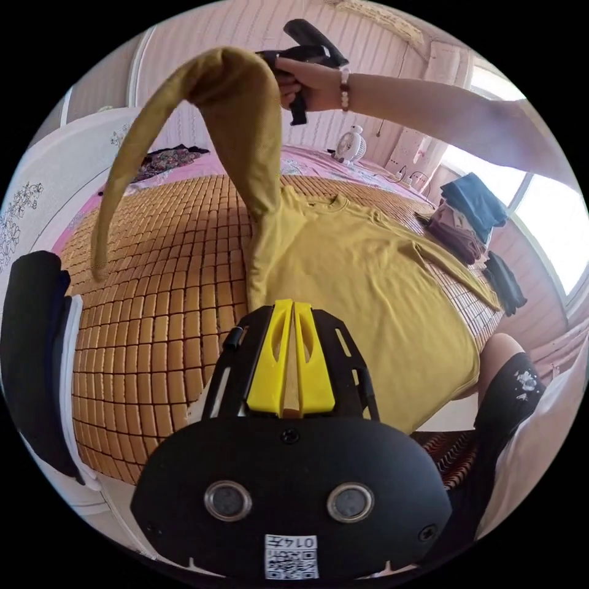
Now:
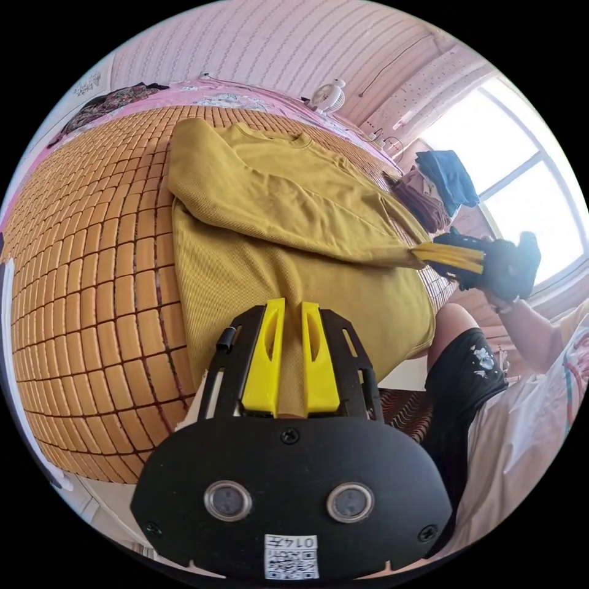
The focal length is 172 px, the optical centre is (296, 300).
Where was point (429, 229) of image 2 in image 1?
[468, 262]
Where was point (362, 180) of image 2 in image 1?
[396, 230]
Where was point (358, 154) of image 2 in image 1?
[389, 200]
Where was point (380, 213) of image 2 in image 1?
[416, 260]
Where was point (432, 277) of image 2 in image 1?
[475, 311]
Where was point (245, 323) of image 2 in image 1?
moved
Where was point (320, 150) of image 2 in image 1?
[355, 208]
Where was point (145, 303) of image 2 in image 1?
hidden
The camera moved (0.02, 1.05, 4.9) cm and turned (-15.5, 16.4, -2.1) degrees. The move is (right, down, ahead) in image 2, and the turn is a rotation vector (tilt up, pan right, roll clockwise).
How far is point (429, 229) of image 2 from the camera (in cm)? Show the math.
Same point in image 1: (468, 262)
Lens distortion: too large to triangulate
Estimated depth ≈ 53.5 cm
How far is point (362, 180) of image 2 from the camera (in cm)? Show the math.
Same point in image 1: (396, 230)
Lens distortion: too large to triangulate
Estimated depth ≈ 40.2 cm
